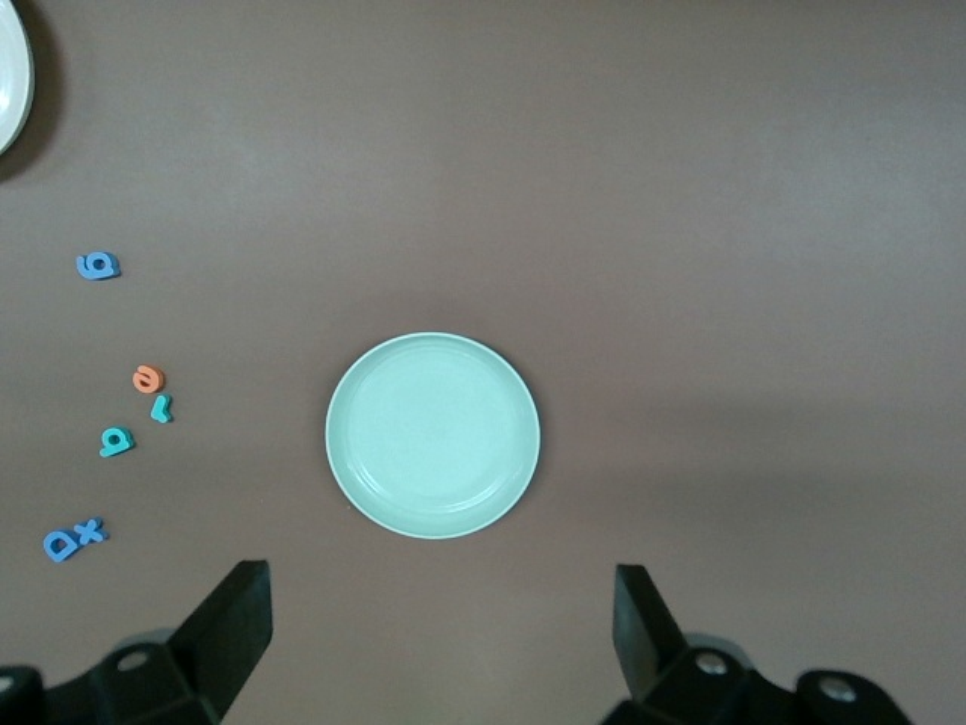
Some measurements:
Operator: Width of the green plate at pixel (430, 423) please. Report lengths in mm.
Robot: About 198 millimetres
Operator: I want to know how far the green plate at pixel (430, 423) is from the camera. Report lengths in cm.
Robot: About 55.8 centimetres
